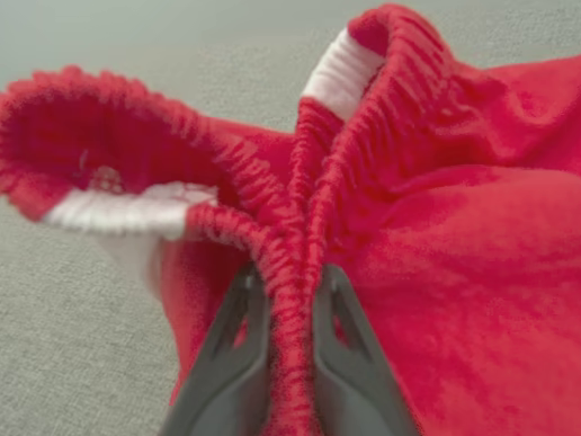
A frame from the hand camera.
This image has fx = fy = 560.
estimated depth of the surface at (283, 303)	9.7 cm
viewer distance to the surface at (351, 355)	8.3 cm
how much farther the surface at (89, 11) is than the surface at (85, 317)	58.6 cm
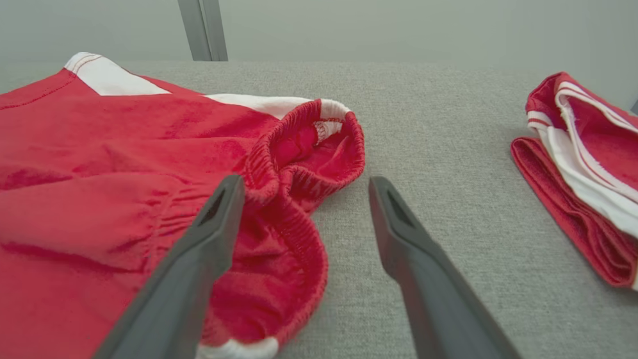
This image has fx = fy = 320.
estimated depth of the waistband at (301, 236)	15.3 cm
viewer distance to the surface at (544, 47)	63.9 cm
how much farther the surface at (350, 77) is than the surface at (175, 288)	25.5 cm
